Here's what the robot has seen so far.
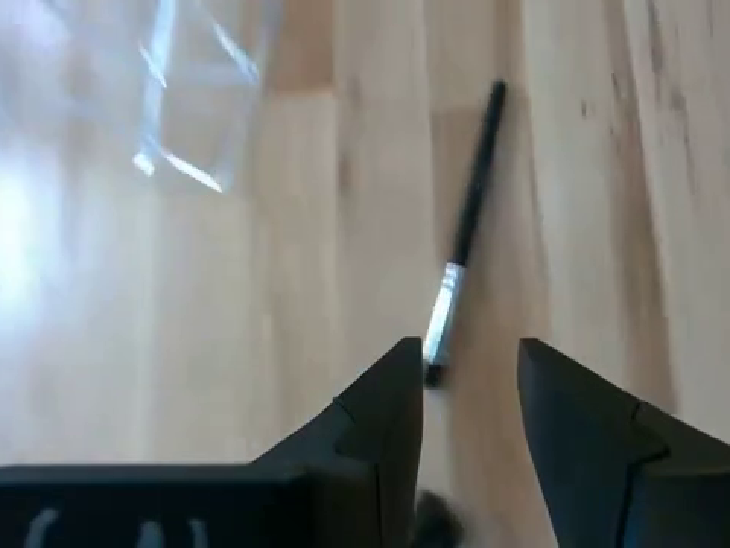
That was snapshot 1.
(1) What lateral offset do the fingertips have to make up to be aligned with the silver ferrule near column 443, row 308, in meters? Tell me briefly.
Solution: From here, 0.006 m to the left.
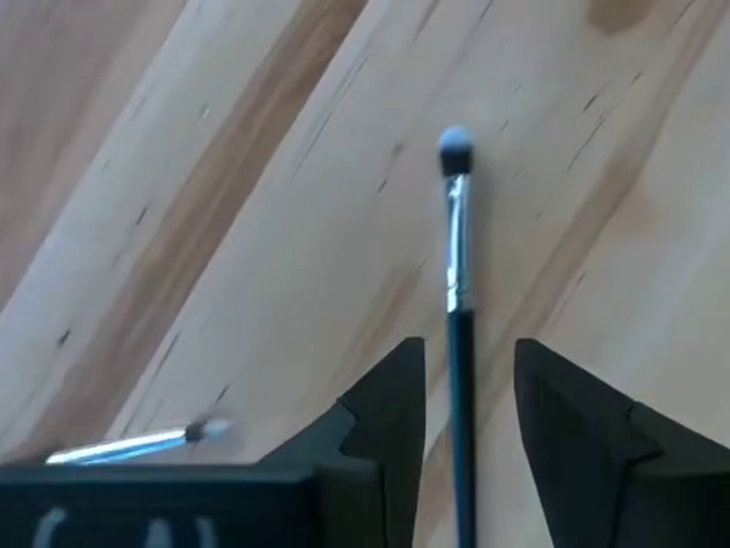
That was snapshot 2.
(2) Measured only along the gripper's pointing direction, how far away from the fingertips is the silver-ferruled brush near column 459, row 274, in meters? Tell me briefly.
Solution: 0.046 m in the pointing direction.
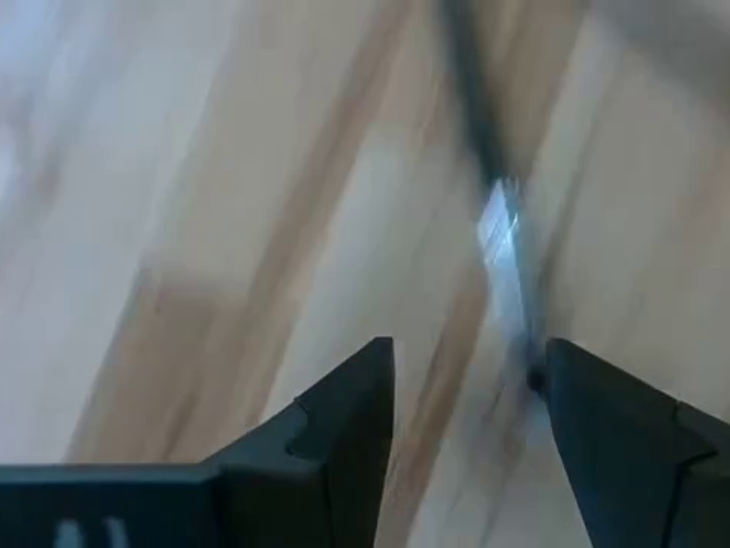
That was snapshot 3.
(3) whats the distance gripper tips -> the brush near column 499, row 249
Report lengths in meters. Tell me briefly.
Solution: 0.031 m from the fingertips.
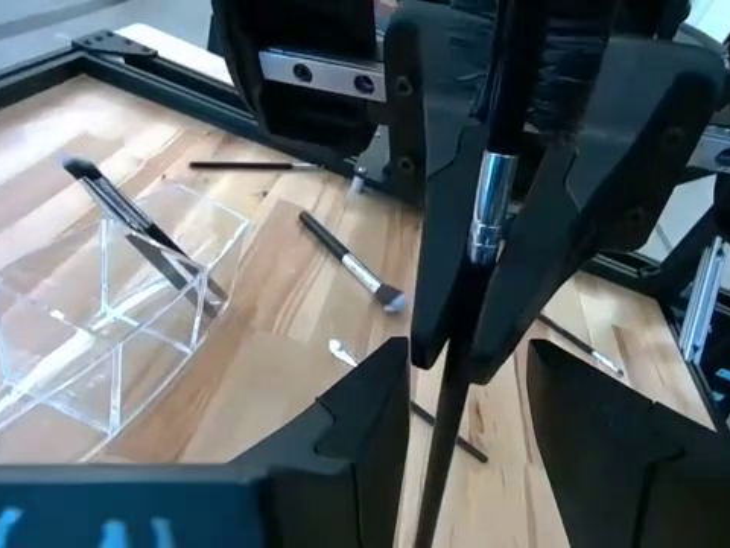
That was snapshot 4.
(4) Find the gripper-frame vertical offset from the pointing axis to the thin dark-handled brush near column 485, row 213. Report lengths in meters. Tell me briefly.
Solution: Roughly 0.035 m up.
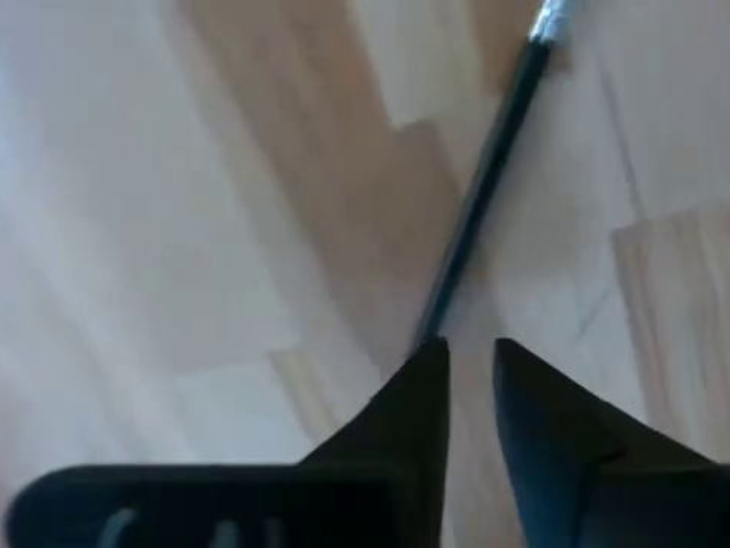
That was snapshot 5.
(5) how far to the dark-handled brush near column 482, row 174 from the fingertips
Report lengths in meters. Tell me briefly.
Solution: 0.046 m in a straight line.
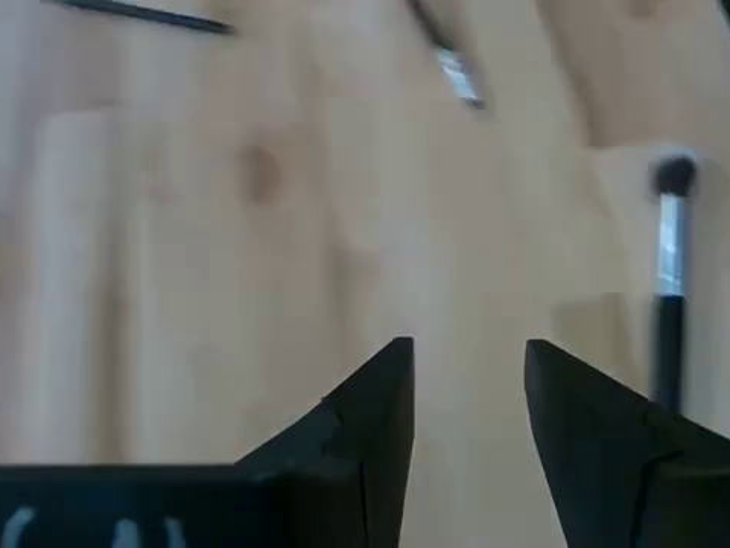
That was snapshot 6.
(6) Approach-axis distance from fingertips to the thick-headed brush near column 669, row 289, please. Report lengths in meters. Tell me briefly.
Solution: About 0.102 m, forward only.
